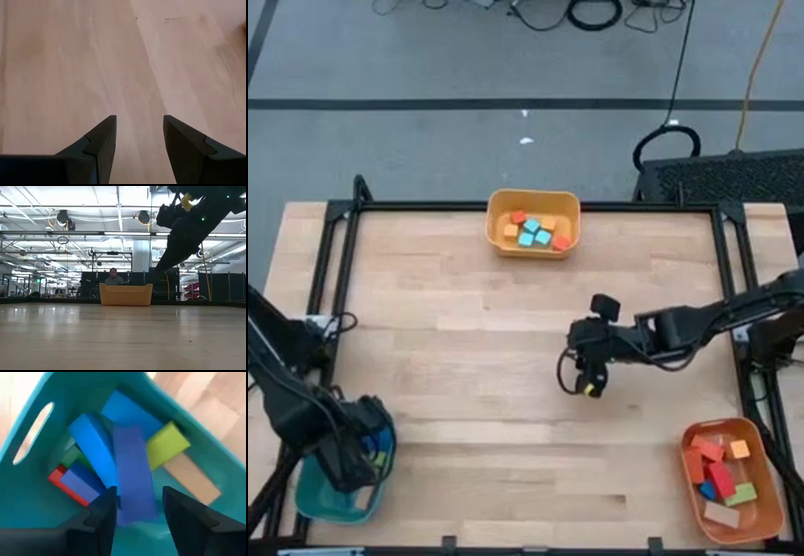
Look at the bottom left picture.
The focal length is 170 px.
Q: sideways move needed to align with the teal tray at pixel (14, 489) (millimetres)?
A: Close to 91 millimetres left.
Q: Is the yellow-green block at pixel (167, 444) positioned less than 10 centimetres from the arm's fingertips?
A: yes
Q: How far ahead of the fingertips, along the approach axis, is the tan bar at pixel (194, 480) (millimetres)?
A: 72 millimetres from the fingertips.
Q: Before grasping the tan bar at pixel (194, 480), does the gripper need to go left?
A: no
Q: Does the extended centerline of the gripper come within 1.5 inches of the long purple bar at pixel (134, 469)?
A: yes
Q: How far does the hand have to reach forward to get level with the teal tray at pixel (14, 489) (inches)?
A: 0.5 inches ahead.
